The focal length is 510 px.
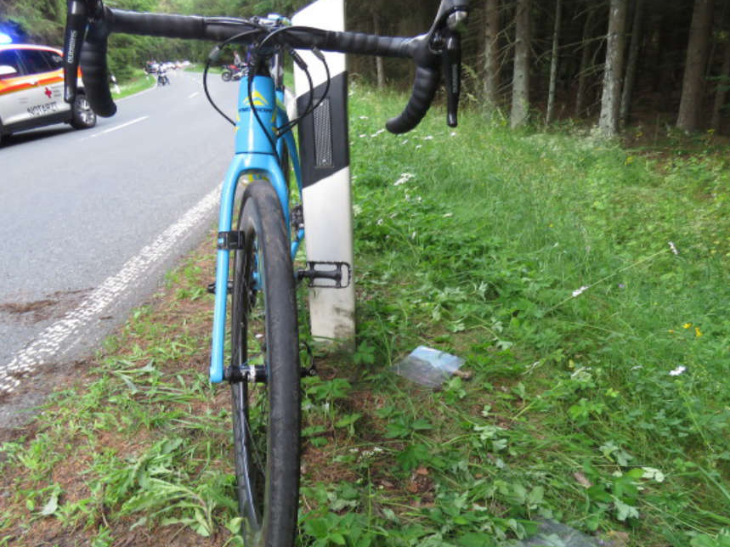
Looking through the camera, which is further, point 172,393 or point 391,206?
point 391,206

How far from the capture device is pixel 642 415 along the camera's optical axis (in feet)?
6.38

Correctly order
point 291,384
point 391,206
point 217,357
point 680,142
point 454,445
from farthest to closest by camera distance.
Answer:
point 680,142
point 391,206
point 454,445
point 217,357
point 291,384

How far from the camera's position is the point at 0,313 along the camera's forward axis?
283 centimetres

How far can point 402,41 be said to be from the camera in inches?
69.1

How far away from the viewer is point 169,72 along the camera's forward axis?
47.6 m

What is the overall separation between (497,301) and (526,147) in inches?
195

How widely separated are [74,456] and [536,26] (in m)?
19.9

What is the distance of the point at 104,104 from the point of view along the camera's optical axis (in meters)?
1.65

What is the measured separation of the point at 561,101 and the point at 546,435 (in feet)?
61.0

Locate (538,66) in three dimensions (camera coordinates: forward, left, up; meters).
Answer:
(17.50, -5.69, 6.83)

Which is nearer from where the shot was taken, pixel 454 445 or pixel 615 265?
pixel 454 445

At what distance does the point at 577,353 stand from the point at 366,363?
953 millimetres

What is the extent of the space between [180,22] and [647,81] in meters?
22.9

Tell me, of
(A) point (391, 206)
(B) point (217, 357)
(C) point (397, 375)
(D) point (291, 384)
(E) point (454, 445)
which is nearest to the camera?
(D) point (291, 384)

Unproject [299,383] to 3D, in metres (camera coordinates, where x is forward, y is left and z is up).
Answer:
(1.13, 0.15, -0.25)

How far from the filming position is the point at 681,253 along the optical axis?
394 centimetres

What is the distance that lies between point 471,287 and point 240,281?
64.8 inches

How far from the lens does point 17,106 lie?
31.2 ft

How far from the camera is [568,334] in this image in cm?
249

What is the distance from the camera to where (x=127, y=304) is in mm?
2962

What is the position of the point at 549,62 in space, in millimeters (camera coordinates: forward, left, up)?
(17205, -5938, 6839)

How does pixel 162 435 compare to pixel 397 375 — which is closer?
pixel 162 435
